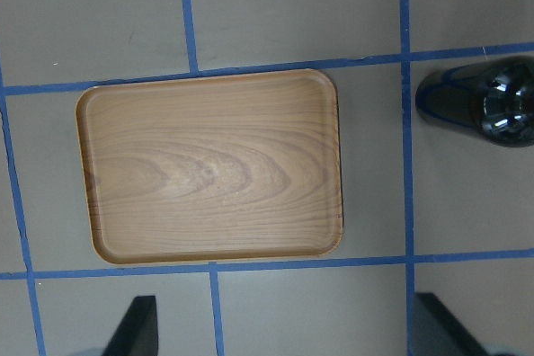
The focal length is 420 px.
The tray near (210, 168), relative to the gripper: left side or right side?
left

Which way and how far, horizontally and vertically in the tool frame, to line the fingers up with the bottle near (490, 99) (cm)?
17.5 centimeters to the right and 8.3 centimeters up

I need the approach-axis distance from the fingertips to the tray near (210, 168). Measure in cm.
about 34.8 centimeters

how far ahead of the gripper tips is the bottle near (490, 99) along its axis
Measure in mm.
about 170 millimeters

